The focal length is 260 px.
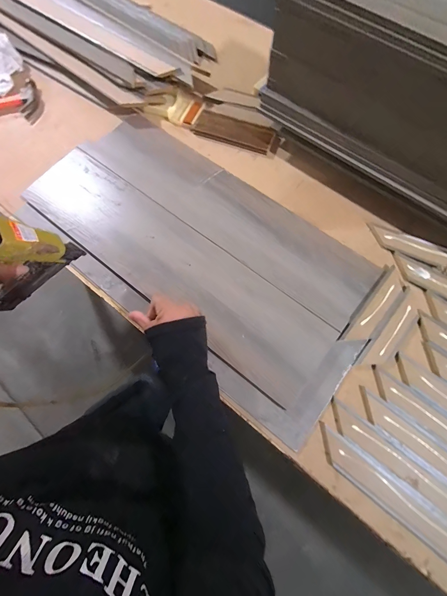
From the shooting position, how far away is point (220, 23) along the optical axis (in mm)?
718

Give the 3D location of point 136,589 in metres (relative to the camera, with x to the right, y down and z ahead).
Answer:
(-0.067, 0.225, 0.203)

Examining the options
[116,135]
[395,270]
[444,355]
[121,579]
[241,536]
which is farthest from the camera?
[116,135]

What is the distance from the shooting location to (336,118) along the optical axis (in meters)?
0.508

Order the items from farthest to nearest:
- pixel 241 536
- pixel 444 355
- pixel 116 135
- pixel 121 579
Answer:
1. pixel 116 135
2. pixel 444 355
3. pixel 241 536
4. pixel 121 579

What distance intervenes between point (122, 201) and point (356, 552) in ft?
5.534

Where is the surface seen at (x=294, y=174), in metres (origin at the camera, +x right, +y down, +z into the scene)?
(0.159, -0.276, 0.589)

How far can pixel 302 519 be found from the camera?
1.287 meters

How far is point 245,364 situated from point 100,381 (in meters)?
1.017

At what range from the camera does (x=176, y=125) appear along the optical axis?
63.8 cm

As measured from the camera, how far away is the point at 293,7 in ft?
1.325

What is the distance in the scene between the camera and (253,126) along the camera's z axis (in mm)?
612

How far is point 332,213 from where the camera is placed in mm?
561

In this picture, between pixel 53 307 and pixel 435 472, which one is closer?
pixel 435 472

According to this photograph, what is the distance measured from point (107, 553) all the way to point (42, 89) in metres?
0.950

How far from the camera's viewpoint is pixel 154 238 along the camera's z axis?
0.521 meters

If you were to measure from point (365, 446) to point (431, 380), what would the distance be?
160 millimetres

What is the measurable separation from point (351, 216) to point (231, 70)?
53.6cm

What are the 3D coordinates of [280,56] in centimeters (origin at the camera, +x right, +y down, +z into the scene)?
(10.2, -42.9, 46.9)

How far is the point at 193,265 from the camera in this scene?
1.641 feet

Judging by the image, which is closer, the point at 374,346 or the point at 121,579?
the point at 121,579

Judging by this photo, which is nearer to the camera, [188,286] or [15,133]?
[188,286]

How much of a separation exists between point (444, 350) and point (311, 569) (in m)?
1.364
